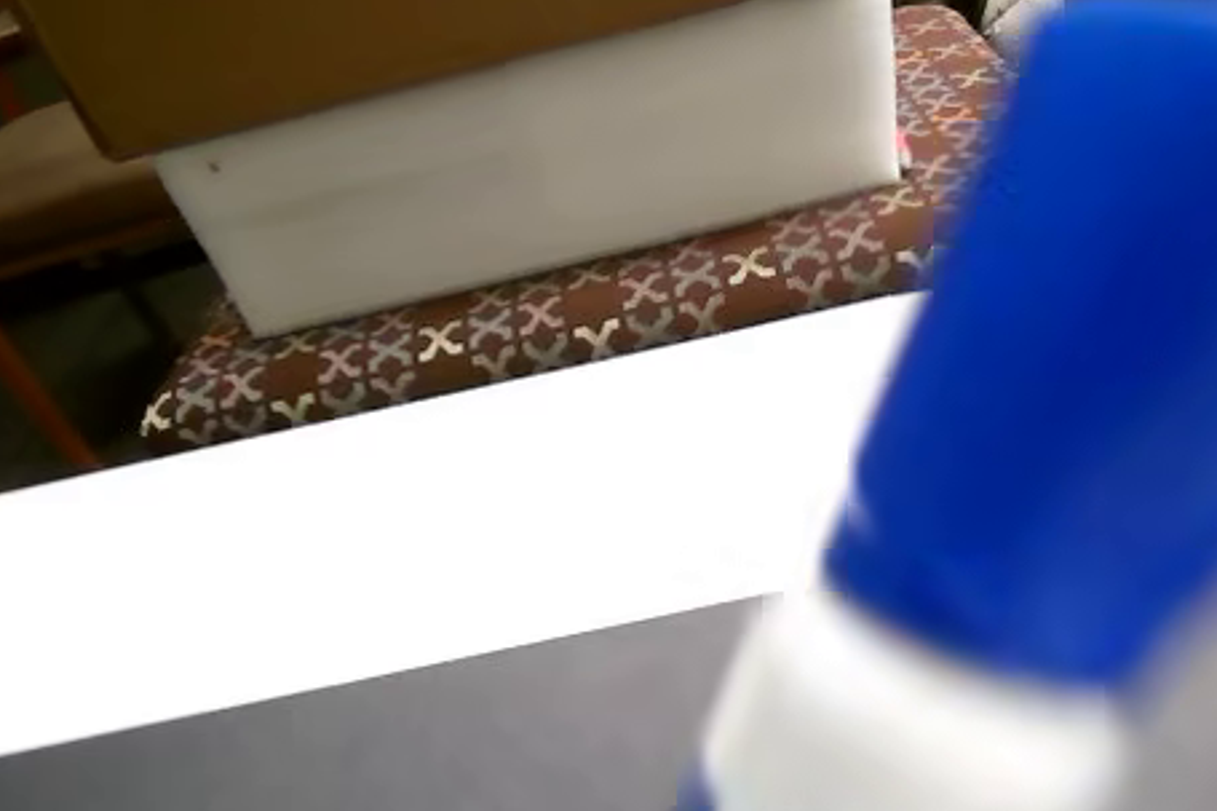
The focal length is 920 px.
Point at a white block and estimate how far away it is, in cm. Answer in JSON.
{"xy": [715, 119], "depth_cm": 50.0}
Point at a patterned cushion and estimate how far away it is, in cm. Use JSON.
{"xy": [851, 250], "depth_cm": 50.3}
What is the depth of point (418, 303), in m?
0.560
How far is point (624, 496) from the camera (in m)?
0.173
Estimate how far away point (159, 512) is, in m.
0.202
